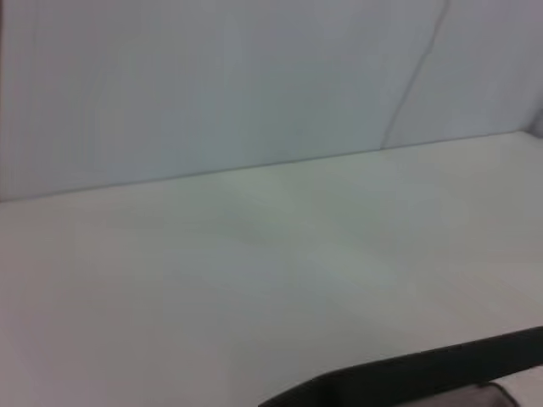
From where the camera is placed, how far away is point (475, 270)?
442 mm

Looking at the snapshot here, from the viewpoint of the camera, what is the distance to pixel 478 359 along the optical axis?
0.710 ft

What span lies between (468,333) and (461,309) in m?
0.025

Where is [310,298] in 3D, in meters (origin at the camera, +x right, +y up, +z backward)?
(0.030, -0.062, -0.347)

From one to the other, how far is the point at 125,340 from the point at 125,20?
183 millimetres

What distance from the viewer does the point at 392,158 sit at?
0.599 m

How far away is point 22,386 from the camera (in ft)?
0.779

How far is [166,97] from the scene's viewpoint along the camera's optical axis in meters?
0.358

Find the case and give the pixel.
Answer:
[424, 373]

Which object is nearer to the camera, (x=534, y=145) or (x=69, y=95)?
(x=69, y=95)

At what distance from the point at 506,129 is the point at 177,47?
629mm

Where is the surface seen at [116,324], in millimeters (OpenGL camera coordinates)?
(-81, -64, -282)

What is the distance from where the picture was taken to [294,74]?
1.390 ft

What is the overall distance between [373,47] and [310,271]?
0.221 m

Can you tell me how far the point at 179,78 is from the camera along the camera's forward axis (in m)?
0.355

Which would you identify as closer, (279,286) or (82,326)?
(82,326)

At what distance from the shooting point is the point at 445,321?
0.370 m
